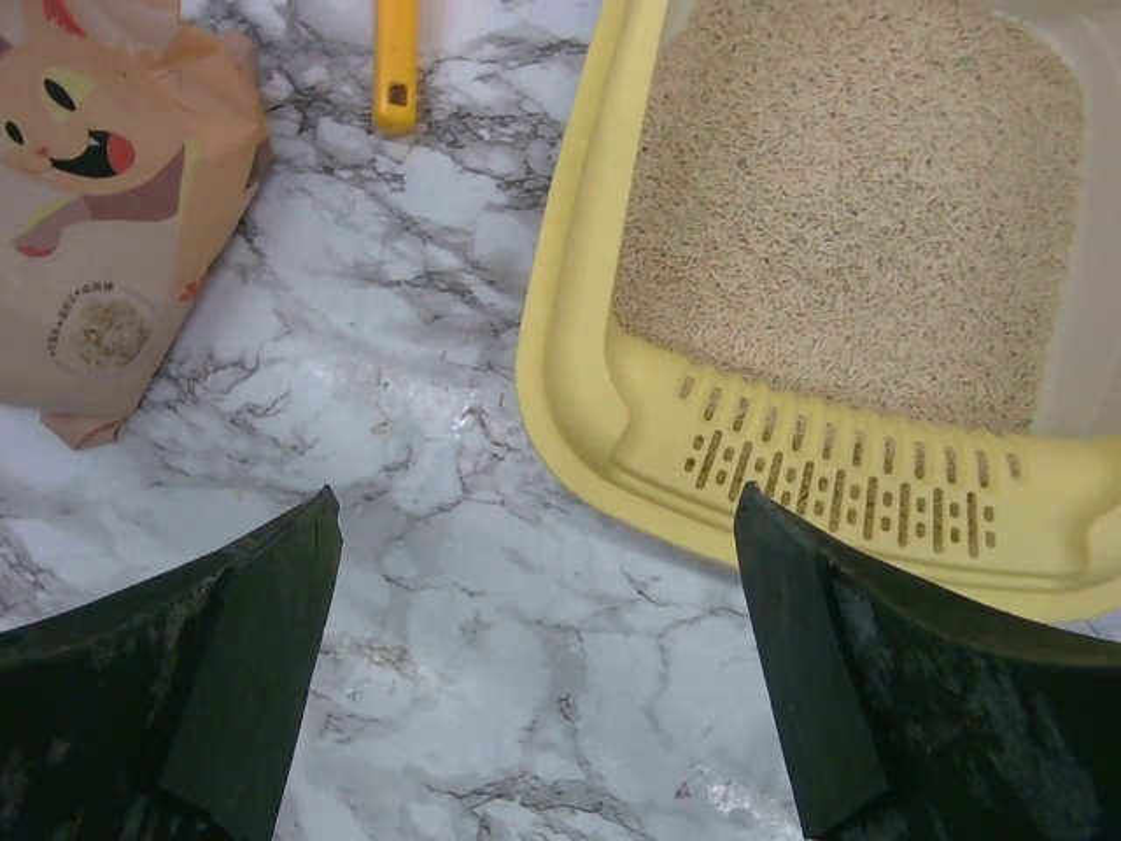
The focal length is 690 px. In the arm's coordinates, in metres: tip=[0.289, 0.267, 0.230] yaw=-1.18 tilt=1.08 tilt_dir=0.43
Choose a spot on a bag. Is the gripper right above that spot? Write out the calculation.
Bag: at (133, 132)
Spot straight below the gripper: (582, 546)
Error right in the image: about -0.198 m
Error up in the image: about 0.184 m
Image right, in the arm's axes = (cos(yaw), sin(yaw)) = (cos(-1.18), sin(-1.18)) = (0.381, -0.925)
Image up, in the arm's axes = (-sin(yaw), cos(yaw)) = (0.925, 0.381)
Move = error right * image right + error up * image up = -0.198 * (0.381, -0.925) + 0.184 * (0.925, 0.381) = (0.095, 0.253) m
New position = tip + move = (0.289, 0.267) + (0.095, 0.253) = (0.384, 0.520) m
Distance to move = sqrt(0.095^2 + 0.253^2) = 0.270 m
Lined up (within 0.02 m)? 0.270 >= 0.02, so no
